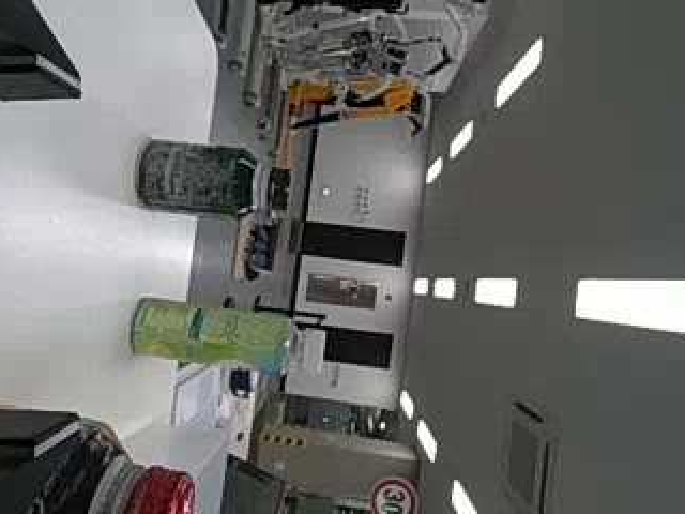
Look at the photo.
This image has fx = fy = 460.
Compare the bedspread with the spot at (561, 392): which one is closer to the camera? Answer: no bedspread in this image
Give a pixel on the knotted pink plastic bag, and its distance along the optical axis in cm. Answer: not in view
Using depth, how far is the spot at (125, 382) from the red-capped bottle at (153, 491)? Answer in cm. No need to be exact. Digits only. Answer: 28
How far are the spot at (574, 491) and the spot at (609, 326) from each other? Answer in cm. No need to be exact. Digits only. Answer: 113
